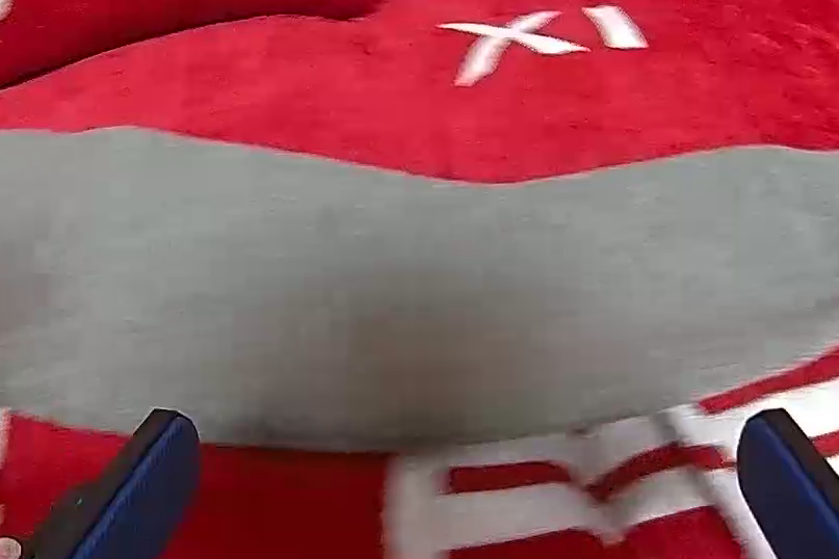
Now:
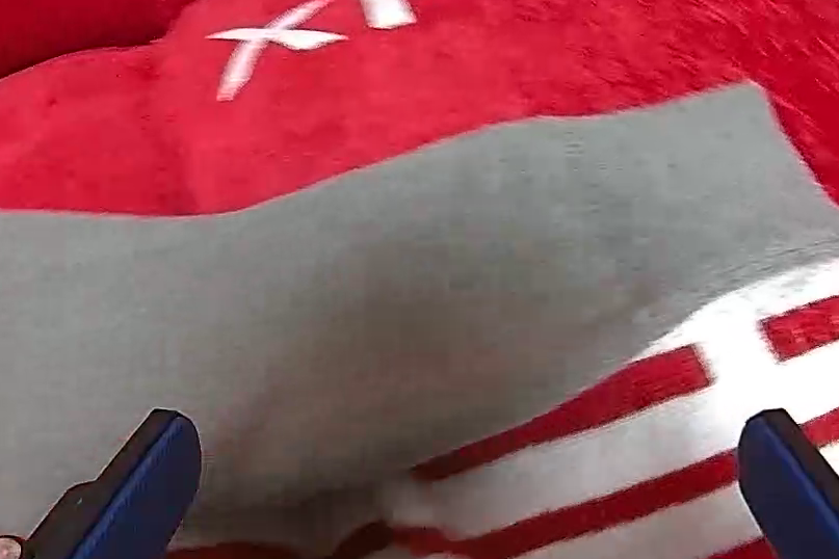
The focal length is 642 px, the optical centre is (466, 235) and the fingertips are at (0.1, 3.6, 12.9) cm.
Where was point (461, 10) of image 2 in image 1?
[685, 45]
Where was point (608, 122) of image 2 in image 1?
[825, 157]
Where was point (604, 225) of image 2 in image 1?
[832, 232]
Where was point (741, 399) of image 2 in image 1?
out of view
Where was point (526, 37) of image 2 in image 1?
[745, 78]
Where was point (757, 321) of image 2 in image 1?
out of view
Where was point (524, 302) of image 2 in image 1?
[777, 282]
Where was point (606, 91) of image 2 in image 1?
[812, 133]
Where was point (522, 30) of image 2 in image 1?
[741, 71]
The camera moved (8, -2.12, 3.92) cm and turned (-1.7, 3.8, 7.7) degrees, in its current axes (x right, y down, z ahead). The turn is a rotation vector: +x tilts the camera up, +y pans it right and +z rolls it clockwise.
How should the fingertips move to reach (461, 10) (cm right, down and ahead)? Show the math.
In image 1: (685, 45)
Lens distortion: too large to triangulate
Estimated depth: about 27.3 cm
Right of the camera: about -0.2 cm
Down from the camera: about -10.0 cm
Offset = (right, down, depth) - fingertips = (-0.2, -10.0, 27.3) - (0.1, 3.6, 12.9) = (-0.3, -13.6, 14.4) cm
If I closed now, would that point be between the fingertips? no
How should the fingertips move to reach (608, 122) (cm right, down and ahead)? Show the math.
In image 1: (825, 157)
Lens distortion: too large to triangulate
Estimated depth: about 20.1 cm
Right of the camera: about 4.6 cm
Down from the camera: about -3.7 cm
Offset = (right, down, depth) - fingertips = (4.6, -3.7, 20.1) - (0.1, 3.6, 12.9) = (4.5, -7.3, 7.2) cm
If I closed now, would that point be between the fingertips? no
